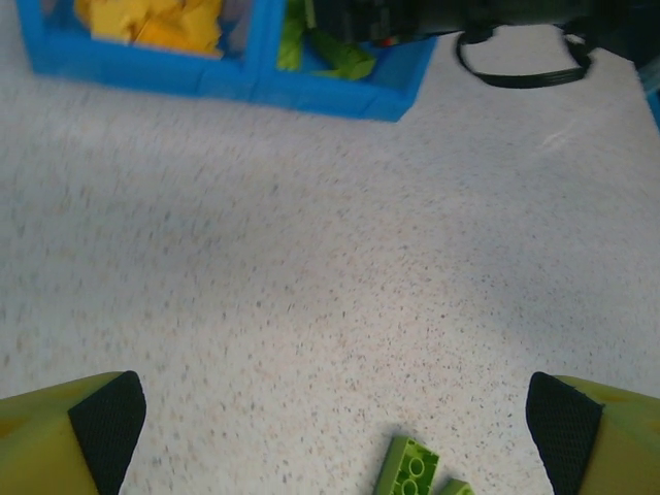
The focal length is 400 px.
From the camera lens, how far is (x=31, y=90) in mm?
296

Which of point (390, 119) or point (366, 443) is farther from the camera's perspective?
point (390, 119)

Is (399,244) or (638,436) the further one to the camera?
(399,244)

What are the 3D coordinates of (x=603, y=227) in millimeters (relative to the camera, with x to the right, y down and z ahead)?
(372, -27, 540)

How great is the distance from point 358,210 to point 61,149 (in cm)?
24.4

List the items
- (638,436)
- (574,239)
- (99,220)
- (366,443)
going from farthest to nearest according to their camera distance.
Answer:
(574,239), (366,443), (99,220), (638,436)

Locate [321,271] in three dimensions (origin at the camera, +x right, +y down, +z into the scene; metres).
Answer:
(-0.007, 0.021, 0.344)

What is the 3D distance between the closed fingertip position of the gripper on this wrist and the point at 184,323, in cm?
22.0

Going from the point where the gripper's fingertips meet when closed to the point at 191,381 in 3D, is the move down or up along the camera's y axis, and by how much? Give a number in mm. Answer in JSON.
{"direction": "down", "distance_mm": 58}

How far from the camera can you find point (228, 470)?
26.6 centimetres

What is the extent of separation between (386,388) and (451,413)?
6.8 cm

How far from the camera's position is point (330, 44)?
40.8cm

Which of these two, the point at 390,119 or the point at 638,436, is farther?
the point at 390,119

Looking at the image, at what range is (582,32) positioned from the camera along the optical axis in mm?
206

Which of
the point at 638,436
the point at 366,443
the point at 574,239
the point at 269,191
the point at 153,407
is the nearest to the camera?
the point at 638,436

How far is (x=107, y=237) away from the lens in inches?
11.17

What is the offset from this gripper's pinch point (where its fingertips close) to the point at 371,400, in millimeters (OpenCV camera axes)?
(33, 90, 230)

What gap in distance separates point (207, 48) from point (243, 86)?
7.0 centimetres

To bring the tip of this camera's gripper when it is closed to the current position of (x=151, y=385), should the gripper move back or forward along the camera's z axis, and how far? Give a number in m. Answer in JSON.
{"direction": "forward", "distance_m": 0.171}

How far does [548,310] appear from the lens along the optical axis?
441mm

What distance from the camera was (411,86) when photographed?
37.0 cm

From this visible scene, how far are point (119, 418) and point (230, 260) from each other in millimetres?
235

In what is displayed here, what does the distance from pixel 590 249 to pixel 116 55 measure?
1.817 feet

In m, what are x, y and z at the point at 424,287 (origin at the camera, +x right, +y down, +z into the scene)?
(0.090, 0.038, 0.383)

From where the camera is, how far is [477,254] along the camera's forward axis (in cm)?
42.6

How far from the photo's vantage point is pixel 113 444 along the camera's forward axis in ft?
0.268

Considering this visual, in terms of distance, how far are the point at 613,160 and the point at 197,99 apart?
24.06 inches
